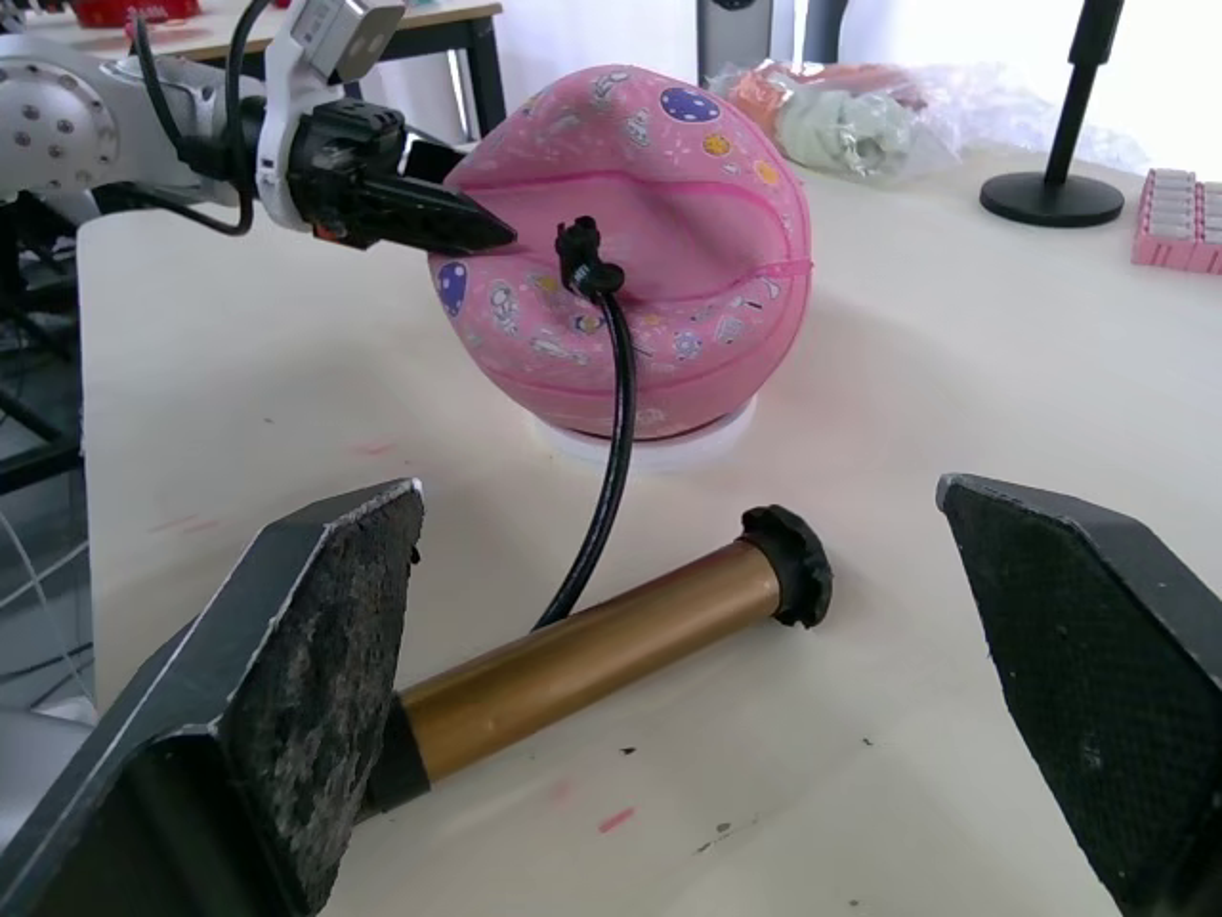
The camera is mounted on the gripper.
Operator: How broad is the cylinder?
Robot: 2.7 centimetres
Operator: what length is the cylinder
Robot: 12.9 centimetres
